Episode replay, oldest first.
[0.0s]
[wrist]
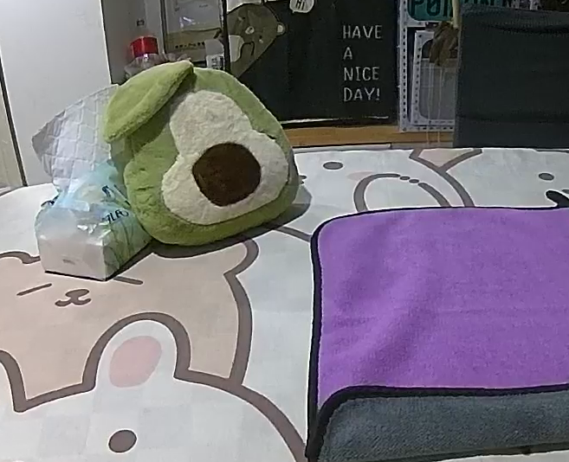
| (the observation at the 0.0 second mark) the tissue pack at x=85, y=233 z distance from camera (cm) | 58.9 |
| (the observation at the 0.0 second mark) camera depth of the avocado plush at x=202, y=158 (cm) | 61.4 |
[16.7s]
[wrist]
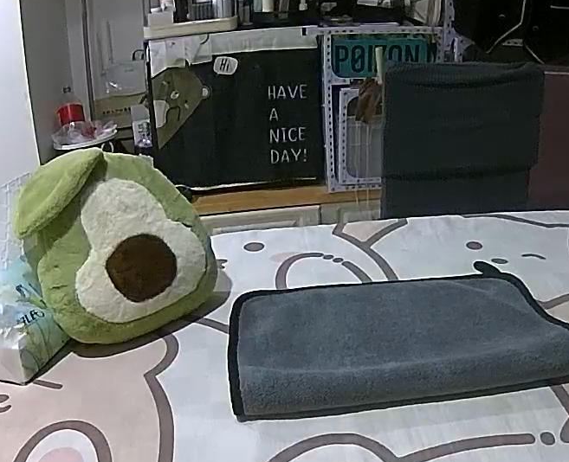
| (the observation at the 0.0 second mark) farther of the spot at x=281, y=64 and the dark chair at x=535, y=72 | spot at x=281, y=64 |
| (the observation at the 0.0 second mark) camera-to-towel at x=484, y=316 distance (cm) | 49.1 |
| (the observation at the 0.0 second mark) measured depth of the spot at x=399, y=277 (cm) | 54.8 |
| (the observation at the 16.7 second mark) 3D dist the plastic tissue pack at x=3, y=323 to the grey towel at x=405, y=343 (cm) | 35.6 |
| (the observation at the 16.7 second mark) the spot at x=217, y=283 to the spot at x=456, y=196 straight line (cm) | 89.9 |
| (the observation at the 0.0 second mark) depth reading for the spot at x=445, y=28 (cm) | 211.8 |
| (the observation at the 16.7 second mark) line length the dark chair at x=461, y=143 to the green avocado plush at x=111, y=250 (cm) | 101.0 |
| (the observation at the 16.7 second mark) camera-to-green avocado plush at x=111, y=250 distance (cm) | 57.8 |
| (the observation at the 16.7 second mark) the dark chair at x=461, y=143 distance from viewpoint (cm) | 140.0 |
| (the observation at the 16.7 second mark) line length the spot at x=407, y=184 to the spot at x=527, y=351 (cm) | 96.0 |
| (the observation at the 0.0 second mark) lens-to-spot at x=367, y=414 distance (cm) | 38.7 |
